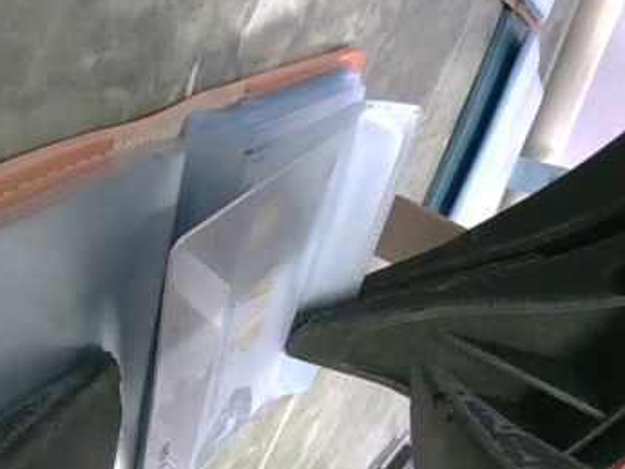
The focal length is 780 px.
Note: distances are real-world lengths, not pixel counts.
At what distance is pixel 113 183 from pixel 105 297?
22 millimetres

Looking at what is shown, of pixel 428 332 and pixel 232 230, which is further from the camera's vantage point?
pixel 428 332

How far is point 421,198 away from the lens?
339mm

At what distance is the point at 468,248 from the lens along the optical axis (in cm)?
18.9

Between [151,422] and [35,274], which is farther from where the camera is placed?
[151,422]

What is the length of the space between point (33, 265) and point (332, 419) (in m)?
0.26

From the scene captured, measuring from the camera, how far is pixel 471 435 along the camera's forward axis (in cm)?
10.1

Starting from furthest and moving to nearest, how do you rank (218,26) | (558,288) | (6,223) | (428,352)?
(428,352)
(558,288)
(218,26)
(6,223)

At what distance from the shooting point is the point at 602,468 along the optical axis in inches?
7.69

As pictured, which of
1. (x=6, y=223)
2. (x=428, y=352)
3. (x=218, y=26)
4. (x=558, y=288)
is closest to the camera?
(x=6, y=223)

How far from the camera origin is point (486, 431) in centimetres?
10.2

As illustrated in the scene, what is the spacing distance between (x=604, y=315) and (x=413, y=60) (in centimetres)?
10.8

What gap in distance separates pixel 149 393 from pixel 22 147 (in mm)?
65

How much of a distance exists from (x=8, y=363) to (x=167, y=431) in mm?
56

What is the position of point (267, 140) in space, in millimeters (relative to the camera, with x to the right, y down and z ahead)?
(-9, -18, 151)

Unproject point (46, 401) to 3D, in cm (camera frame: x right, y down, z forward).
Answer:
(-3.9, 2.5, 11.3)

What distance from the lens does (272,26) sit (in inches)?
6.36

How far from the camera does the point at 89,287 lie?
129 mm

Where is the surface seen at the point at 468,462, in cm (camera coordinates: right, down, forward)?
(1.9, 2.9, 9.7)

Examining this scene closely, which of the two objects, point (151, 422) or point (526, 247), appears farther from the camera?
point (526, 247)

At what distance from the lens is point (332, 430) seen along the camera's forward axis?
0.36 metres

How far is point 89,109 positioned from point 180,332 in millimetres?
50

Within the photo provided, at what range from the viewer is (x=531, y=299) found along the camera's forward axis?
0.577 ft
